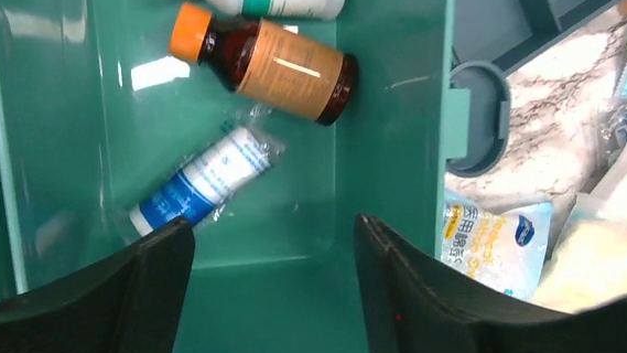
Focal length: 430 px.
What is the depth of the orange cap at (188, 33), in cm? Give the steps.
Real size ≈ 2.7 cm
Opposite edges: (180, 58), (198, 7)
Size in pixels = √((198 − 180)² + (58 − 7)²) = 54 px
Distance from the camera = focal length × real size / size in pixels = 430 × 2.7 / 54 = 21.5 cm
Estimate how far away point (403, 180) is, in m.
0.196
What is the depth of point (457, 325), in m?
0.061
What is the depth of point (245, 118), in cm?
26.9
